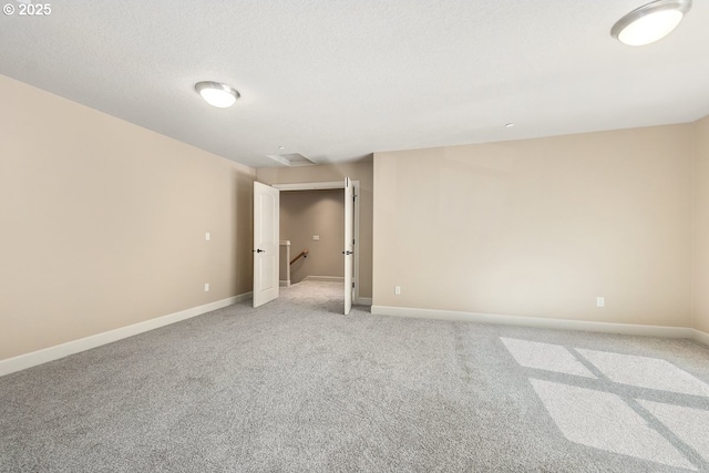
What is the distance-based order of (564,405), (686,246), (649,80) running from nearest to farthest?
(564,405) < (649,80) < (686,246)

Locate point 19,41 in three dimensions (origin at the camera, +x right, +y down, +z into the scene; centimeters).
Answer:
(-224, -130, 178)

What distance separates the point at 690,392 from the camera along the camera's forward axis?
2014 millimetres

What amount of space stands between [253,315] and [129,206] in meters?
2.10

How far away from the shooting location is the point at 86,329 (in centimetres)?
275

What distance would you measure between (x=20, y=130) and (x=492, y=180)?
501 cm

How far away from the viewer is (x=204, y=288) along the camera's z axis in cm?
417

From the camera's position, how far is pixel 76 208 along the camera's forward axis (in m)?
2.67

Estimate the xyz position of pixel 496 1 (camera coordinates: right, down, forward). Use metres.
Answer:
(0.79, -1.30, 1.47)

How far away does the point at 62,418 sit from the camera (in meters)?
1.68

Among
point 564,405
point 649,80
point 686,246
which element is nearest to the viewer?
point 564,405

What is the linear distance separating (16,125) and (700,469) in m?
5.19

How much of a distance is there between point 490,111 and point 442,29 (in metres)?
1.41

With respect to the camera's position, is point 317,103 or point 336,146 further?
point 336,146

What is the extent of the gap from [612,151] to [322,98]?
11.7 feet

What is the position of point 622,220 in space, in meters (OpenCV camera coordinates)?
(3.29, -0.19, 3.26)

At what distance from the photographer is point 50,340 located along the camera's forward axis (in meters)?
2.48

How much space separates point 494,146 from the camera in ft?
12.1

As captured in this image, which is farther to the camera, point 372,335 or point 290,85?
point 372,335

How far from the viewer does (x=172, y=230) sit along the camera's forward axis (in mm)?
3668

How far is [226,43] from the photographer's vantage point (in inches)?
70.5

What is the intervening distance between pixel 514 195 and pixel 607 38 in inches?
82.7

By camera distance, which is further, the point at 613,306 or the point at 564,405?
the point at 613,306
